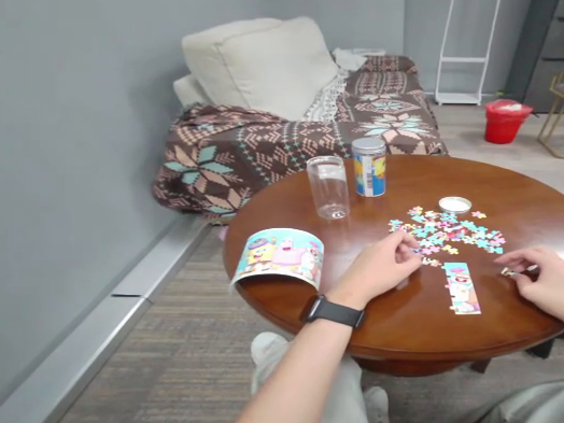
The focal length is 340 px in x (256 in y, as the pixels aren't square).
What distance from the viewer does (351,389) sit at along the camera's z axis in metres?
0.37

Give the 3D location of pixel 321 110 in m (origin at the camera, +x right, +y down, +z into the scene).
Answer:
(0.198, -0.639, 1.702)

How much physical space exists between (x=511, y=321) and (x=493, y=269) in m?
0.10

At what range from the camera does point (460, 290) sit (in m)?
0.36

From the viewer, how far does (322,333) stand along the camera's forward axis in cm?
31.3

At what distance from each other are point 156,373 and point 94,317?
0.30m

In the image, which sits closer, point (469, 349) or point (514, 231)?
point (469, 349)

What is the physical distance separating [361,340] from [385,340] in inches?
1.08

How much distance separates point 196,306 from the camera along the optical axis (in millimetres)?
1177

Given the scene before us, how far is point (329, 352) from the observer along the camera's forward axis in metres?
0.30

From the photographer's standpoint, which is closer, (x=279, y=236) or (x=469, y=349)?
(x=469, y=349)

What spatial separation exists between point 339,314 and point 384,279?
0.231 ft

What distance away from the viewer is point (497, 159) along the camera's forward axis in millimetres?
1830

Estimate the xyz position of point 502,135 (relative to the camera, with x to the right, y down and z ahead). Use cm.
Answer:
(141.1, -68.8, 195.7)

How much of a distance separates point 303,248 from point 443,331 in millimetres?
216

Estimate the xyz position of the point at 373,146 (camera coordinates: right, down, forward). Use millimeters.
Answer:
(145, -141, 539)

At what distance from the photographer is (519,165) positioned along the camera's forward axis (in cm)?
176.4

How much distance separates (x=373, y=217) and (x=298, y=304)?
26.3cm

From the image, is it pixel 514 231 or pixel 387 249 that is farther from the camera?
pixel 514 231

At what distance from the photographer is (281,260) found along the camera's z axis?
1.349 feet

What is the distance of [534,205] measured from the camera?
0.48m
